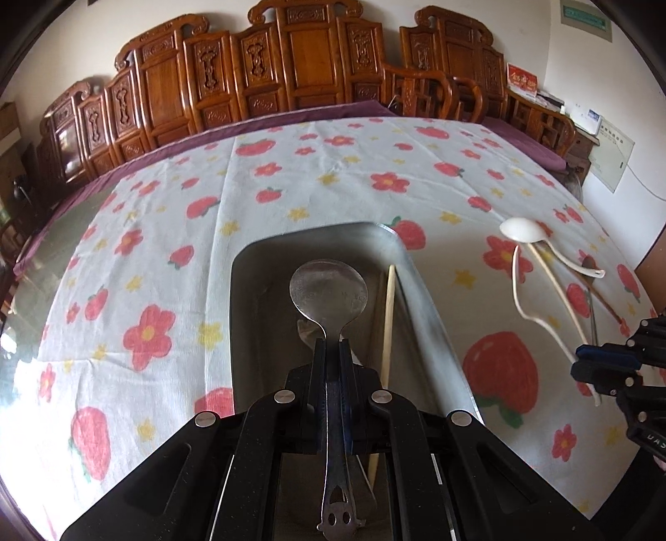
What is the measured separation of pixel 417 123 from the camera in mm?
504

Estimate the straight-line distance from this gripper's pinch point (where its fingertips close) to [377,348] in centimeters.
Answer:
6.5

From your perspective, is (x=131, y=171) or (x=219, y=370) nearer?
(x=219, y=370)

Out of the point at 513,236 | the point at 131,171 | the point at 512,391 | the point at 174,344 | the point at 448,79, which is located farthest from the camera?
the point at 131,171

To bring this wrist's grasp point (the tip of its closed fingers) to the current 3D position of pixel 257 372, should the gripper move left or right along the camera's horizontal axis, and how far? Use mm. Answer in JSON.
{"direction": "left", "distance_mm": 53}

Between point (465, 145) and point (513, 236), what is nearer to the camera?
point (513, 236)

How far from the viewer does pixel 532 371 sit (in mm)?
160

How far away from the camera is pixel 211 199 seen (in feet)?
1.059

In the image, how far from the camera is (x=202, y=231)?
28.0 cm

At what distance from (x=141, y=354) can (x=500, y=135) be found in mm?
1240

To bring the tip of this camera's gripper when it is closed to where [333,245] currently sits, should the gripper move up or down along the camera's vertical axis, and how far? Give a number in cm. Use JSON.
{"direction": "up", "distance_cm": 6.4}

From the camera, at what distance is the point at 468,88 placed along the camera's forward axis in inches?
22.93

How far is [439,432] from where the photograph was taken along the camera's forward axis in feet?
0.221

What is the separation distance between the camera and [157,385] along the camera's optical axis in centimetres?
16.6

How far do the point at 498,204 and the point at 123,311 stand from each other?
0.499 meters

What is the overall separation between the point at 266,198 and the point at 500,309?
0.975ft

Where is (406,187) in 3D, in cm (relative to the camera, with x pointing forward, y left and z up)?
(31.8, -9.9, 12.9)

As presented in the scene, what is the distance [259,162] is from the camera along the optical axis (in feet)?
1.249

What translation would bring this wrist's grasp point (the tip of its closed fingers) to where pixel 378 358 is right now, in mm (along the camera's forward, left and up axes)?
(49, -33, -20)

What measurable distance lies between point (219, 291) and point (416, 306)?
0.172 m

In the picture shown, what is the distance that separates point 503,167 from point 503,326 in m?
0.371

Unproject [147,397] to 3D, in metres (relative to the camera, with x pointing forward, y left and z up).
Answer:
(0.158, 0.157, -0.097)

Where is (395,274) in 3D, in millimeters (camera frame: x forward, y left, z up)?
(193, -48, 7)

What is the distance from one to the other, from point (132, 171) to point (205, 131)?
0.377 meters

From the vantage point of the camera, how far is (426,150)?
397mm

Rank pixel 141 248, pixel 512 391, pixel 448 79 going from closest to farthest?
pixel 512 391
pixel 141 248
pixel 448 79
